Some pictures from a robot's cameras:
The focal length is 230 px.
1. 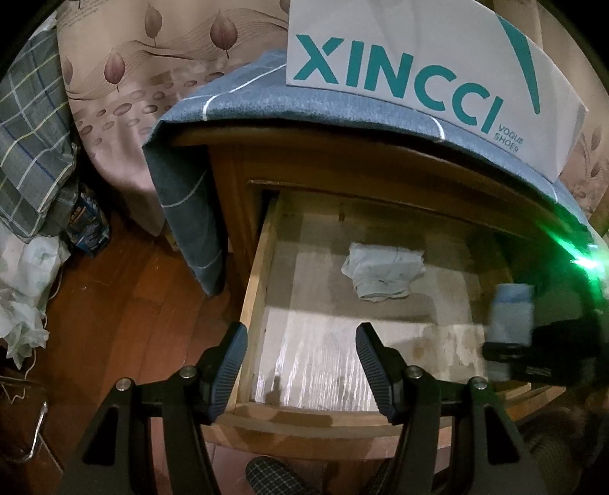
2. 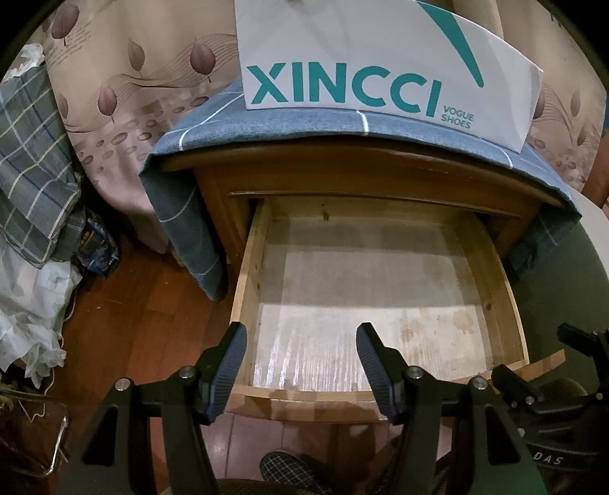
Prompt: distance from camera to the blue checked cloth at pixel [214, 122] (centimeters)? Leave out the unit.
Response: 14.2

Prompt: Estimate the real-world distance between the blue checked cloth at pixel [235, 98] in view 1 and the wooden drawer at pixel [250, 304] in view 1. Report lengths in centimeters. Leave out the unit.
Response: 16.5

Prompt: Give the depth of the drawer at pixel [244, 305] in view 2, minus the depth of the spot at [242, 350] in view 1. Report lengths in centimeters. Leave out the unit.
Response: 13.8

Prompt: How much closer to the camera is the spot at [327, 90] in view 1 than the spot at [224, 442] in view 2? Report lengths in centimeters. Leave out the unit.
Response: 26.3

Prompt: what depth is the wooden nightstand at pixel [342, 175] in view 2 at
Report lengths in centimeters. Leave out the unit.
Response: 20.3

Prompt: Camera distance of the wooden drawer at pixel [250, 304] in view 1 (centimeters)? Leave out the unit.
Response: 20.6

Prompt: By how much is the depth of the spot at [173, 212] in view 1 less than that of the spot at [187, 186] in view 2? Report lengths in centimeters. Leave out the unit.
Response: 3.5

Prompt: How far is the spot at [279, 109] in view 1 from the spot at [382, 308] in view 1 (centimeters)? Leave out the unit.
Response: 25.8

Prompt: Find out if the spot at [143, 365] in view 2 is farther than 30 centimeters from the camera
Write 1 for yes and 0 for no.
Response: 1

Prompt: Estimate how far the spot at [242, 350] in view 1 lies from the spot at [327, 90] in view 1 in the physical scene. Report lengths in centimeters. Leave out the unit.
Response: 16.2

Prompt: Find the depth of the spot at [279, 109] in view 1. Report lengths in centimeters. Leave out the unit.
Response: 9.5

